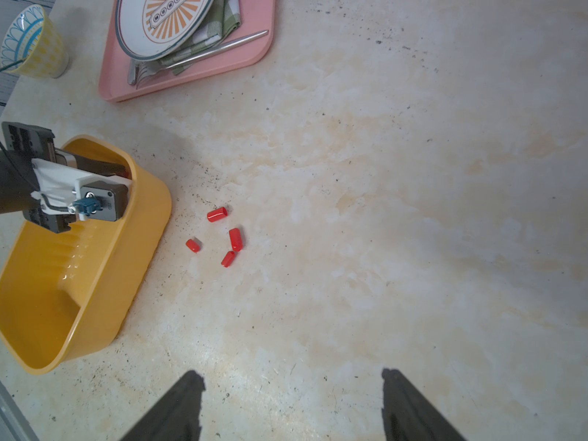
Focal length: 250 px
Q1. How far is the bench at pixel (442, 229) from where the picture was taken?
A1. 0.220 m

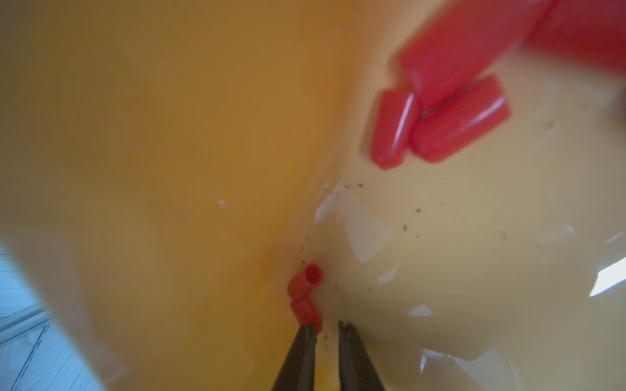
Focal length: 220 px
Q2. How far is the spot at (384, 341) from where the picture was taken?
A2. 0.097 m

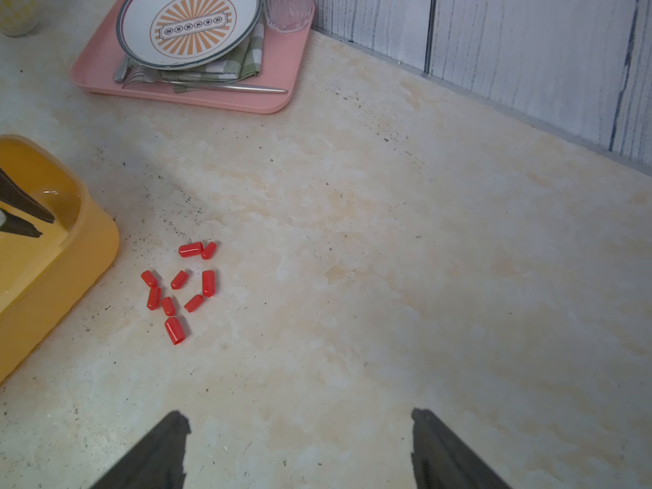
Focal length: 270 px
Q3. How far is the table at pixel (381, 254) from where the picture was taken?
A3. 0.283 m

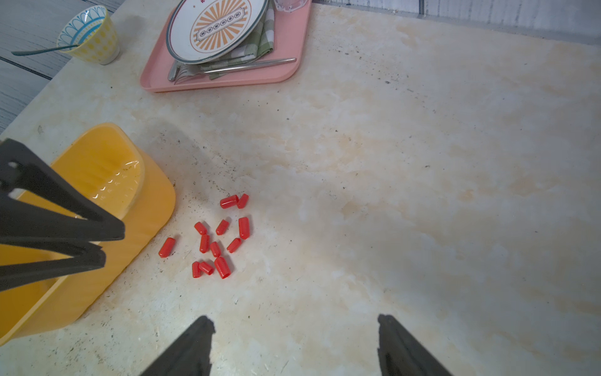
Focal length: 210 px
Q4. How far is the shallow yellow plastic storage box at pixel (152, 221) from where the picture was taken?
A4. 0.251 m

